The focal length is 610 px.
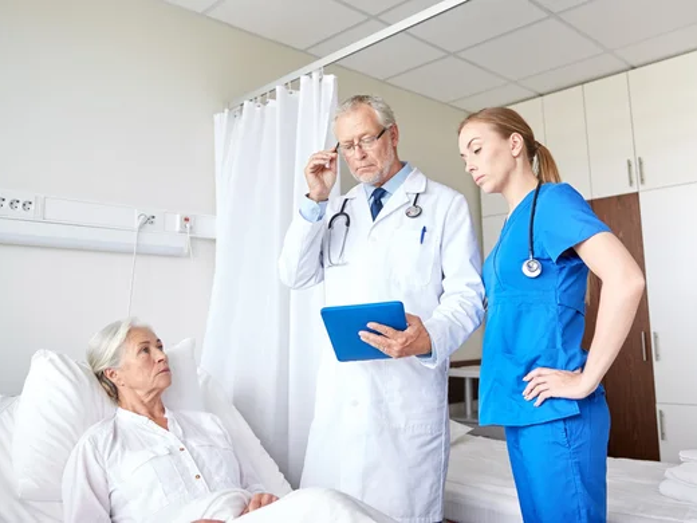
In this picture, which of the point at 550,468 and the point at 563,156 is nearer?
the point at 550,468

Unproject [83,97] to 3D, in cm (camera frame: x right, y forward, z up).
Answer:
(-100, 230, 62)

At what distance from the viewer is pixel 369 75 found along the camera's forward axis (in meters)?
3.49

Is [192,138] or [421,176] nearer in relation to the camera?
[421,176]

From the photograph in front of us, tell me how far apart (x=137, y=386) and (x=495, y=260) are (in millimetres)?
1030

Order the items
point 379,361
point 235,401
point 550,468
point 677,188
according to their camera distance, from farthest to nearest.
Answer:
1. point 677,188
2. point 235,401
3. point 379,361
4. point 550,468

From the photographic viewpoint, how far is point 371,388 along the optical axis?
146cm

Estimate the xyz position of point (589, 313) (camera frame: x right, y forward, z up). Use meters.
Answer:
(1.47, 3.70, -0.31)

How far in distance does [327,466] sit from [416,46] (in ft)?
7.45

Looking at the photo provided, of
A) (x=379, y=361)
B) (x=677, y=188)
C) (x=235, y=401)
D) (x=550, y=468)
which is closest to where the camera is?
(x=550, y=468)

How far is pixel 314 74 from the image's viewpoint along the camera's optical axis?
2267mm

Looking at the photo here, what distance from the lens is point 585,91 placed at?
3.66 metres

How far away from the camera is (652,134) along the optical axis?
3.32m

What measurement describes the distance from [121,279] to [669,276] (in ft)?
8.95

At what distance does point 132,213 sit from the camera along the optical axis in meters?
2.36

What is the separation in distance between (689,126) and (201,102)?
2489mm

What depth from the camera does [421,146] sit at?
3781 mm

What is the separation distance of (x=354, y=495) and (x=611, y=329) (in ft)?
2.36

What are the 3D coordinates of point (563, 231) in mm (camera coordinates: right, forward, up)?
(394, 1111, 55)

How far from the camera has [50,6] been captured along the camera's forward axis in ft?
7.33

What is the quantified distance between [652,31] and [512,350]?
2541mm

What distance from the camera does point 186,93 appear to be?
2.62 metres
